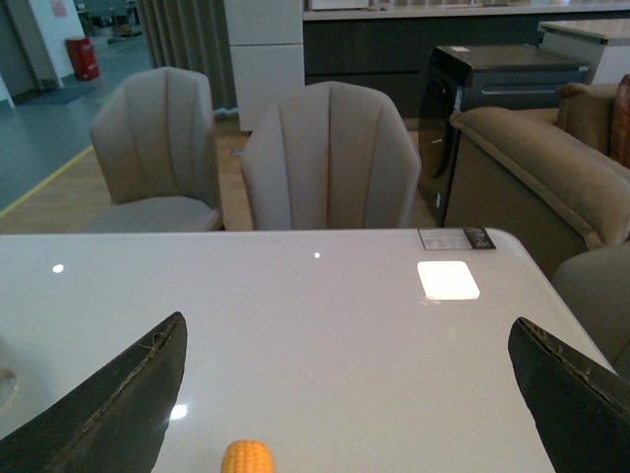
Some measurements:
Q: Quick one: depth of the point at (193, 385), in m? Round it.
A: approx. 0.51 meters
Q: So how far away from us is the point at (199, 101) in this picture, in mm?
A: approx. 1219 millimeters
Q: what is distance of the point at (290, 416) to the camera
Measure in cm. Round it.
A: approx. 47 centimeters
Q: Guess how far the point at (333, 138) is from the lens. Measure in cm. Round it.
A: approx. 102 centimeters
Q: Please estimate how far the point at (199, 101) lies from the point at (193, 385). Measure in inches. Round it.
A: approx. 38 inches
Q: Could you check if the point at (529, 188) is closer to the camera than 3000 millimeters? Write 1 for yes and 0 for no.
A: 1
